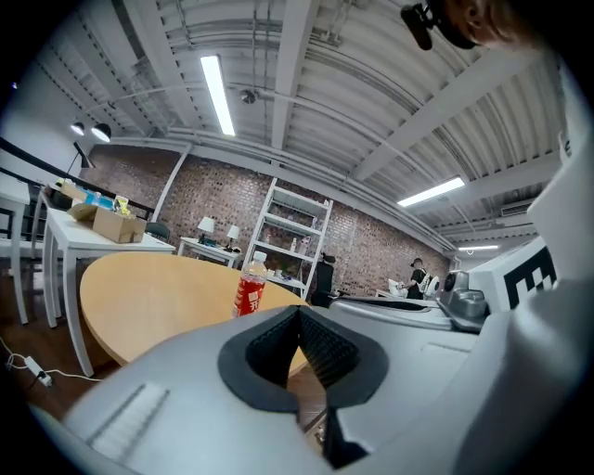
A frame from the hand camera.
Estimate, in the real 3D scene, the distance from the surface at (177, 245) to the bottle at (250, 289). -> 2.85 m
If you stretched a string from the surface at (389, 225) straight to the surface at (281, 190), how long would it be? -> 2.76 m
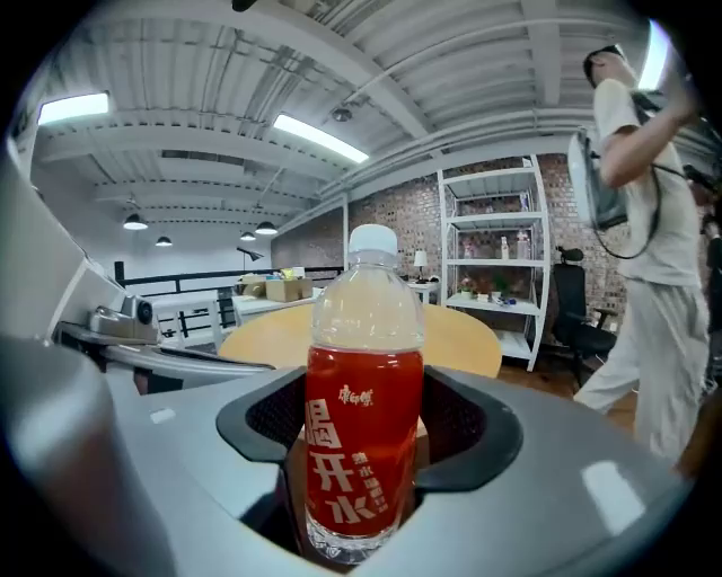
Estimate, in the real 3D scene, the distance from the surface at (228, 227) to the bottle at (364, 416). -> 6.91 m
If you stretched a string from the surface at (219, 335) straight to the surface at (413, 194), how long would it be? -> 3.04 m
